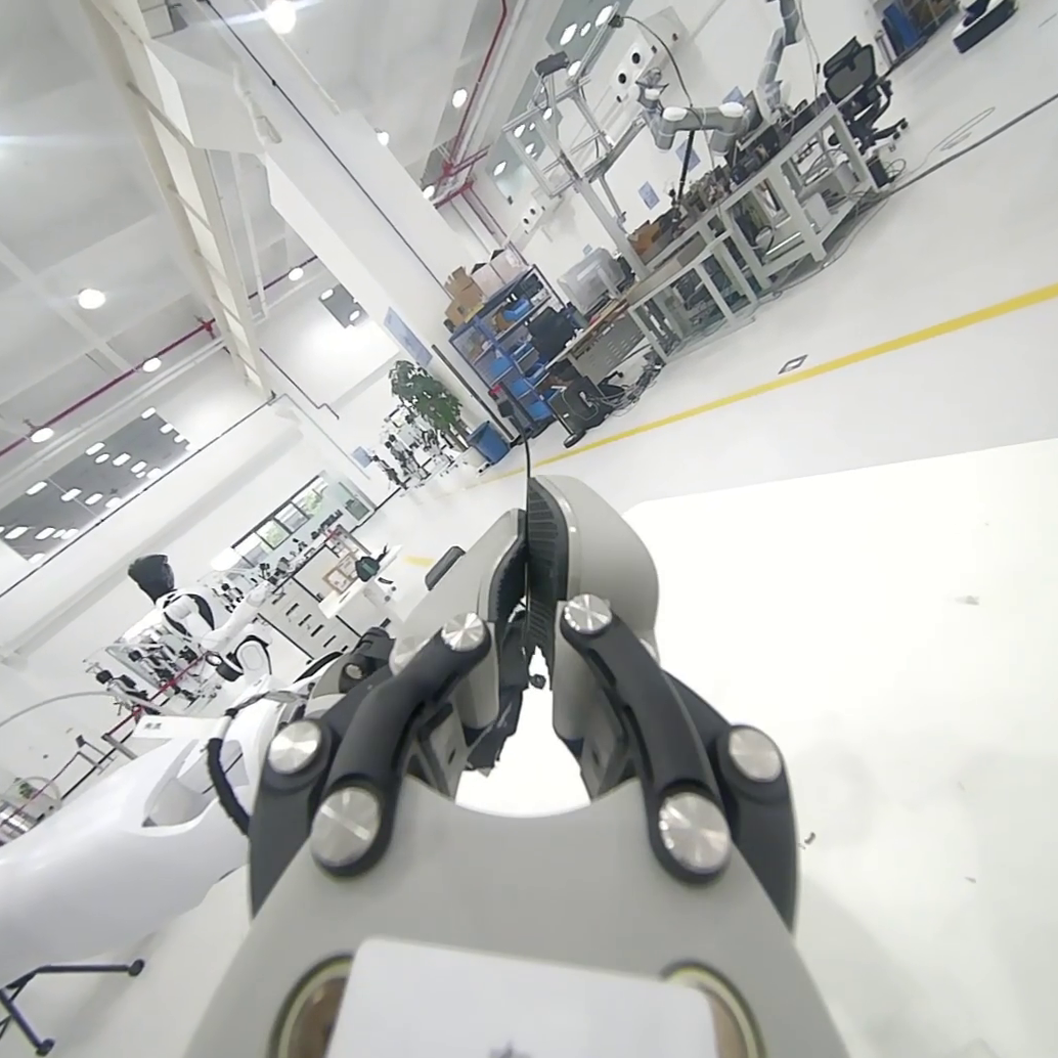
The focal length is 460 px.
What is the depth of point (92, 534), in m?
5.520
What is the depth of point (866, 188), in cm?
336.8
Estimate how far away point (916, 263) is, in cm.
232.5
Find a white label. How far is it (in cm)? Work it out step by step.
Pixel: (424, 1011)
Edge pixels: (341, 1009), (709, 1009)
Size in pixels = 709 − 341 = 368 px
Real size ≈ 3.7 cm
Depth = focal length × real size ÷ size in pixels = 460 × 3.7 ÷ 368 = 4.6 cm
